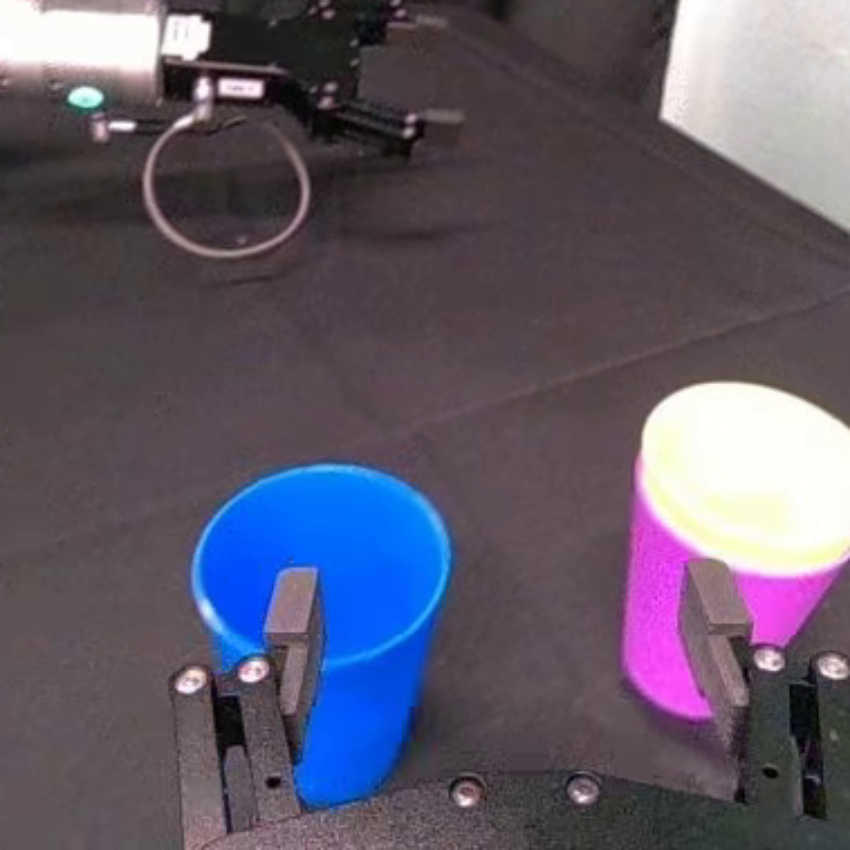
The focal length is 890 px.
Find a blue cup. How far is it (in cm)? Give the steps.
Position in the image: (355, 523)
Opposite edges: (273, 476), (404, 736)
Span in pixels = √((404 - 273)² + (736 - 476)²) = 291 px
Physical span ≈ 8.1 cm
Distance from the camera = focal length · physical span / span in pixels = 890 · 8.1 / 291 = 24.8 cm
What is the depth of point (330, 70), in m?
0.437
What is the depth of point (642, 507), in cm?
24.7
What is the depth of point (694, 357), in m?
0.437
